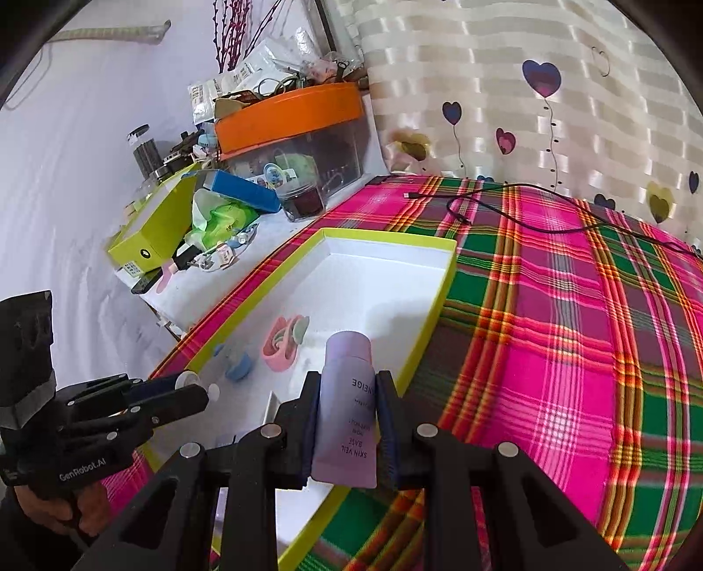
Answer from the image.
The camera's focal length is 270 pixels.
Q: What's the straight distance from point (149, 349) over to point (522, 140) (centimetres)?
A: 124.2
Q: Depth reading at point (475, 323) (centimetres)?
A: 19.5
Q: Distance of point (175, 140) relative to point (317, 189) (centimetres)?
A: 77.2
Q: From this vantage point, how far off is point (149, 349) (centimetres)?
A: 80.9
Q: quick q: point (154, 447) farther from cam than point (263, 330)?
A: Nope.
